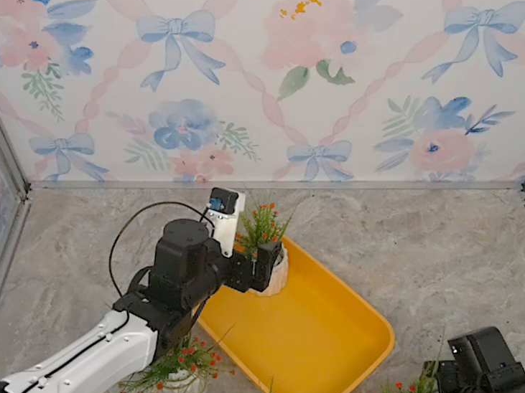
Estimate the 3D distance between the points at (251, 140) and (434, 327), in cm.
54.1
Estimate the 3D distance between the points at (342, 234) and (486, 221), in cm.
32.0
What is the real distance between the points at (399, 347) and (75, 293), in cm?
62.6
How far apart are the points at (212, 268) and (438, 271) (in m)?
0.562
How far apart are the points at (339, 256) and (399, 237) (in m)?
0.144
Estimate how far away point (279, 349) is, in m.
0.988
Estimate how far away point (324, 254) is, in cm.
111.1
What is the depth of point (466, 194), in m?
1.219
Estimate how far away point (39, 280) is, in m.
1.066
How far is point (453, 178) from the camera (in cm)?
126.1
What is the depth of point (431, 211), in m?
1.185
